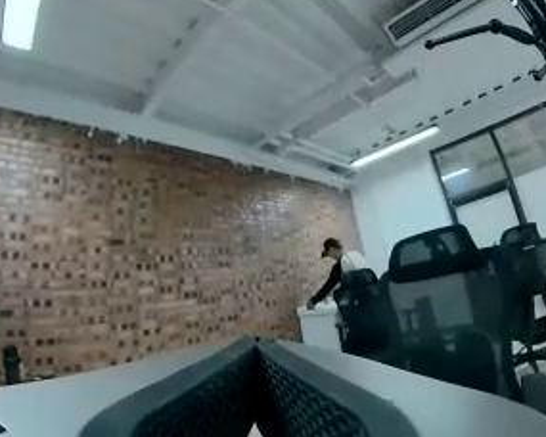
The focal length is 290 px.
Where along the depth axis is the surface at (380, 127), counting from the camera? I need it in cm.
600.7 centimetres
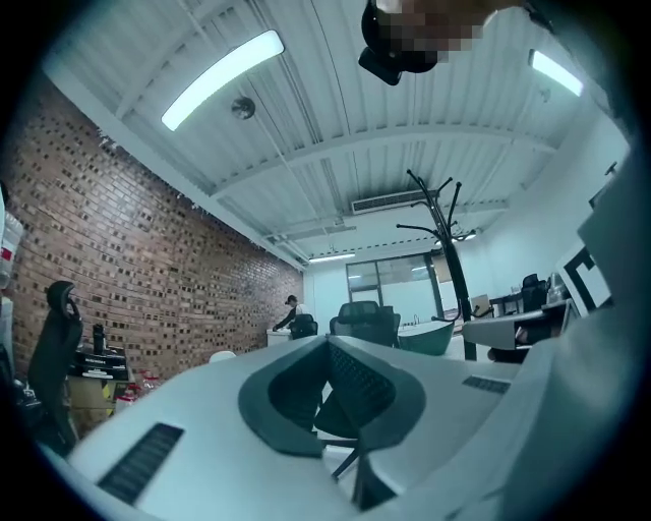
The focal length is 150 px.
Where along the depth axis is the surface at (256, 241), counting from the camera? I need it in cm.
451.3 centimetres
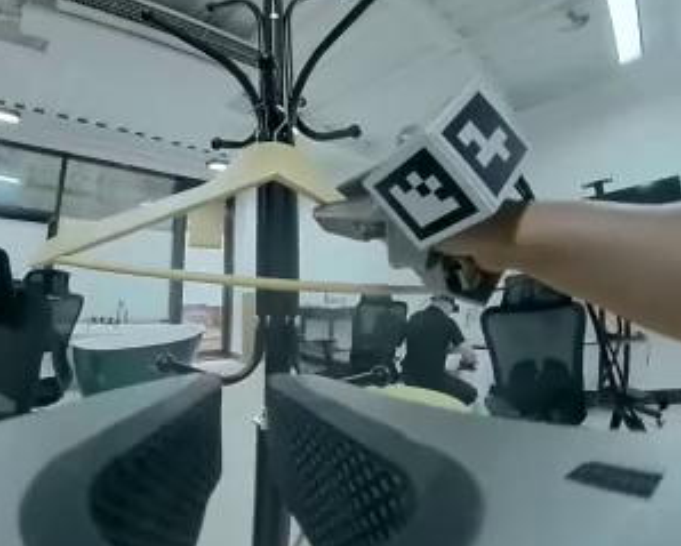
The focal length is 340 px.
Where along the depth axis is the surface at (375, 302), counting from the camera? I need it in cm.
472.5 centimetres
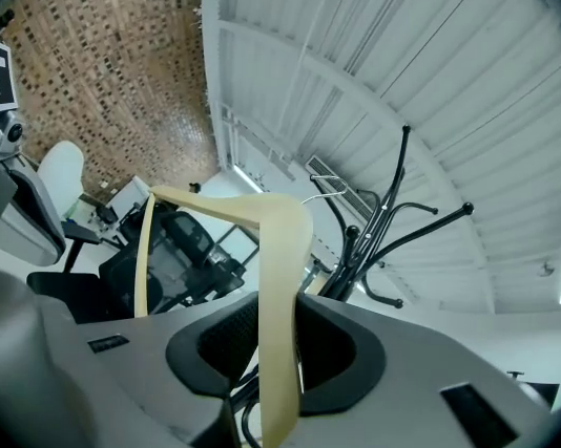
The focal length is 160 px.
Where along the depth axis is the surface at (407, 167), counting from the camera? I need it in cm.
211.9 centimetres
